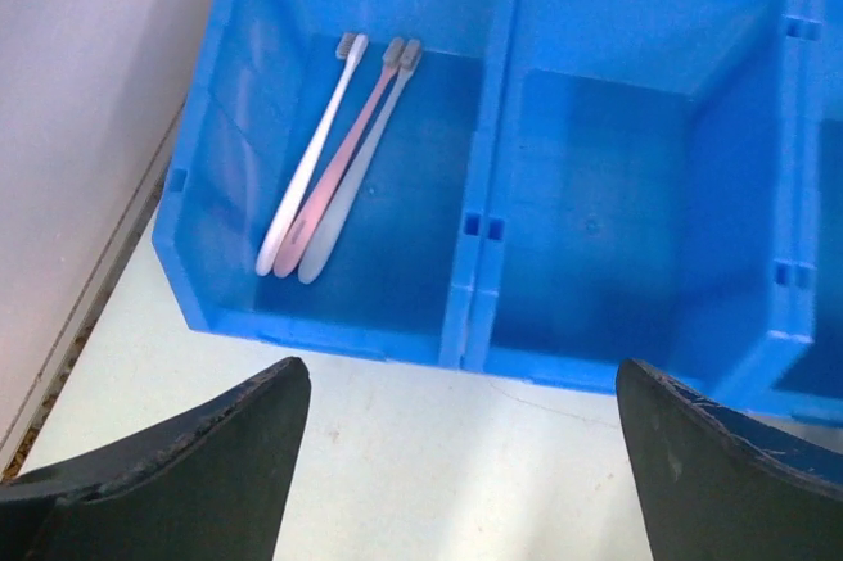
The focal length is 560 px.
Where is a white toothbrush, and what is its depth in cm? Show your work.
Location: (355, 40)
Edges: (256, 272), (357, 34)
Span in pixels = √((357 - 256)² + (272 - 34)²) = 259 px
True span ≈ 18.1 cm
Depth = focal length · true span / span in pixels = 560 · 18.1 / 259 = 39.1 cm
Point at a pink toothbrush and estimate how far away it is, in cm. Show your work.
Location: (291, 250)
Edges: (278, 276), (400, 39)
Span in pixels = √((400 - 278)² + (276 - 39)²) = 267 px
True span ≈ 18.2 cm
Depth = focal length · true span / span in pixels = 560 · 18.2 / 267 = 38.2 cm
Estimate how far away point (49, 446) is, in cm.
34.9
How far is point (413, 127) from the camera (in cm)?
38.5
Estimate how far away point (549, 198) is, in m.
0.384
